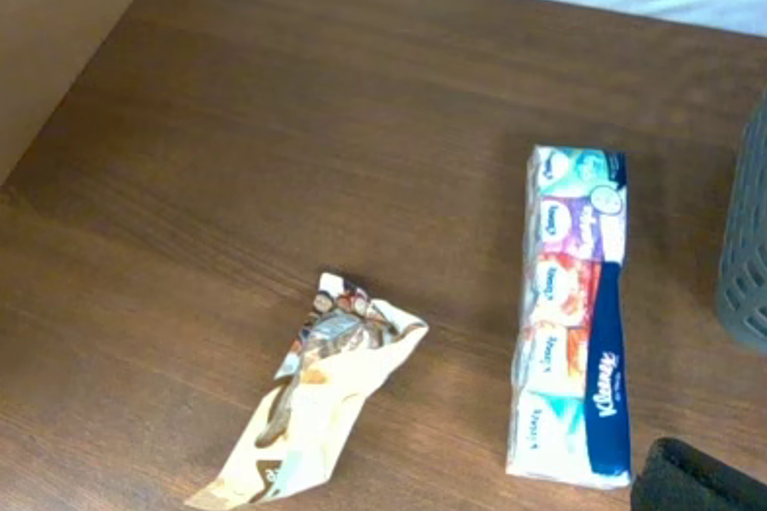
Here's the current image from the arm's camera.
Q: Checking: how far is the colourful tissue pack near column 572, row 414 from my camera right now?
A: Somewhere near 43.1 cm.
Q: Give me the width of the colourful tissue pack near column 572, row 414, please.
A: Close to 6.8 cm.
Q: Estimate depth: the small beige packet near column 360, row 336.
A: I'd estimate 48.0 cm.
